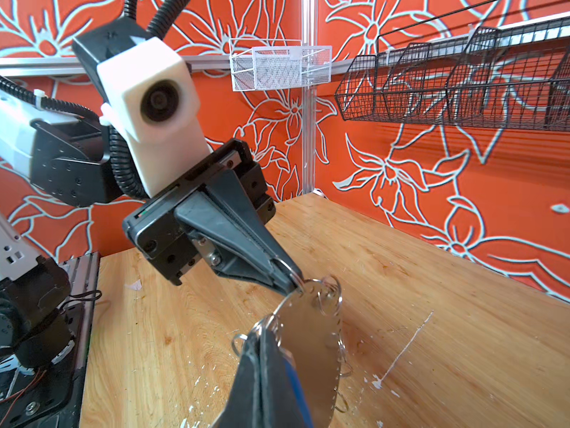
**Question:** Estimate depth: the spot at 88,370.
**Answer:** 33.3 cm

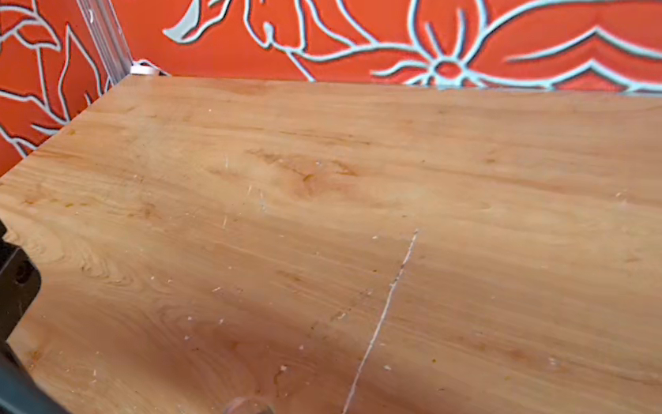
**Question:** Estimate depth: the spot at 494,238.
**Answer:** 41.5 cm

